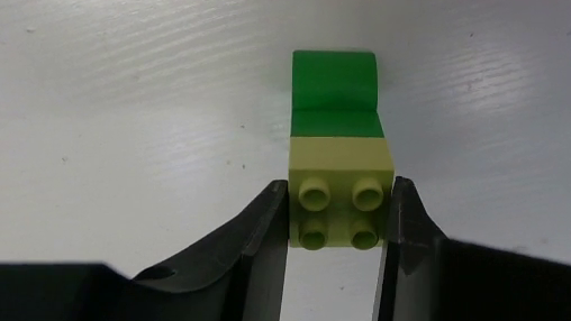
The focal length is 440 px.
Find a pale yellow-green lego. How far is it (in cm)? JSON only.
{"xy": [338, 174], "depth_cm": 13.1}
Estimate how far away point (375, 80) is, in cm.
16.2
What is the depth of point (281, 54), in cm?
16.9
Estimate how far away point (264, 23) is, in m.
0.163
